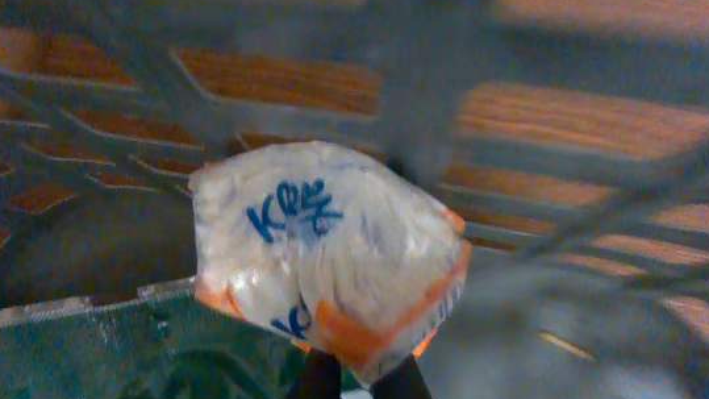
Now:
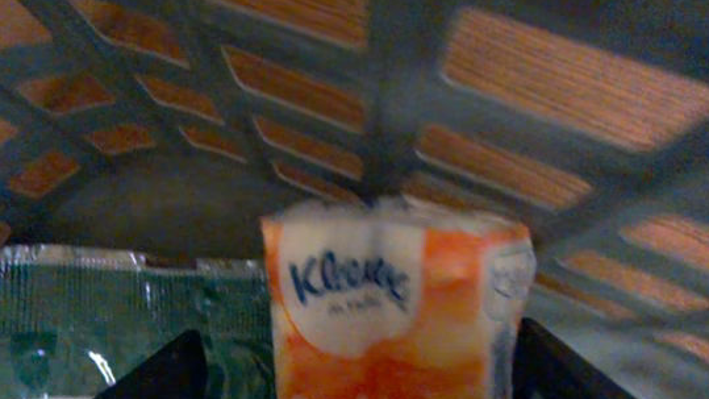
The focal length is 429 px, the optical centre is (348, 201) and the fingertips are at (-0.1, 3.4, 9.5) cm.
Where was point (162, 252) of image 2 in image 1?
[107, 290]
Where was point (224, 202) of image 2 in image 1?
[151, 232]
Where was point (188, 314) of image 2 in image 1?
[145, 339]
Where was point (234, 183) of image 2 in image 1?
[161, 211]
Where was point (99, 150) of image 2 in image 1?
[25, 213]
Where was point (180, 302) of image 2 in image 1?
[134, 331]
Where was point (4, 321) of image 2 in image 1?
out of view
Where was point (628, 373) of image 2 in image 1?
[549, 302]
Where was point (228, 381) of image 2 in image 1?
[191, 391]
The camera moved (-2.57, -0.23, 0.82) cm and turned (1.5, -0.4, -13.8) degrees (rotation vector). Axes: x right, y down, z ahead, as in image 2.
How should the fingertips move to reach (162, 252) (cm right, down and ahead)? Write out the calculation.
In image 1: (107, 290)
Lens distortion: small
With the camera's turn undone = (107, 290) rotated by (-1.5, 0.4, 13.8) degrees = (94, 241)
Shift in x = 94 - 162 = -68 px
Pixels from centre = 94 - 348 = -254 px
Depth = (focal length * move right - pixels from centre * move ahead) / shift = (429 * (-2.57) - (-254) * 0.82) / (-68) = (-1102.53 - (-208.28)) / (-68) = -894.25 / (-68) = 13.2 cm
Right of the camera = (x - centre x) * depth / focal length = (162 - 348) * 13.2 / 429 = -5.7 cm
Down from the camera = (y - centre y) * depth / focal length = (252 - 201) * 13.2 / 429 = 1.6 cm
Offset = (right, down, depth) - fingertips = (-5.7, 1.6, 13.2) - (-0.1, 3.4, 9.5) = (-5.6, -1.8, 3.7) cm
Between the fingers? no
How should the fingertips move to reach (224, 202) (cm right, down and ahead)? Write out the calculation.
In image 1: (151, 232)
Lens distortion: small
With the camera's turn undone = (151, 232) rotated by (-1.5, 0.4, 13.8) degrees = (151, 196)
Shift in x = 151 - 224 = -73 px
Pixels from centre = 151 - 348 = -197 px
Depth = (focal length * move right - pixels from centre * move ahead) / shift = (429 * (-2.57) - (-197) * 0.82) / (-73) = (-1102.53 - (-161.54)) / (-73) = -940.99 / (-73) = 12.9 cm
Right of the camera = (x - centre x) * depth / focal length = (224 - 348) * 12.9 / 429 = -3.7 cm
Down from the camera = (y - centre y) * depth / focal length = (202 - 201) * 12.9 / 429 = 0.0 cm
Offset = (right, down, depth) - fingertips = (-3.7, 0.0, 12.9) - (-0.1, 3.4, 9.5) = (-3.6, -3.4, 3.4) cm
Between the fingers? no
